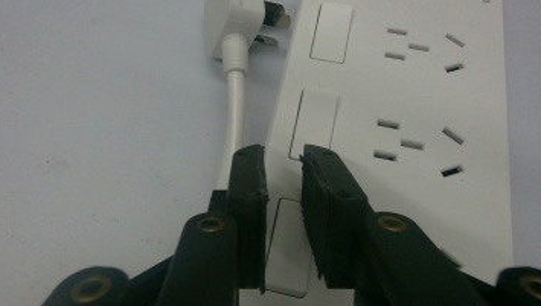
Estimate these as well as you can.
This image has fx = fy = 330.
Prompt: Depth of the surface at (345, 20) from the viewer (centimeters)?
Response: Roughly 14 centimeters.

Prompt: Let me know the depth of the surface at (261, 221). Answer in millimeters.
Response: Roughly 74 millimeters.

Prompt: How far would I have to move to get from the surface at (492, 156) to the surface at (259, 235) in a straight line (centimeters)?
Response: Roughly 10 centimeters.

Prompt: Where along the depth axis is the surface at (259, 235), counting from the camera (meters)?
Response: Roughly 0.07 meters.

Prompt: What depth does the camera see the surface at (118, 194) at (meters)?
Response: Roughly 0.14 meters.

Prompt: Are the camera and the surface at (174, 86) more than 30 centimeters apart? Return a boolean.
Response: False

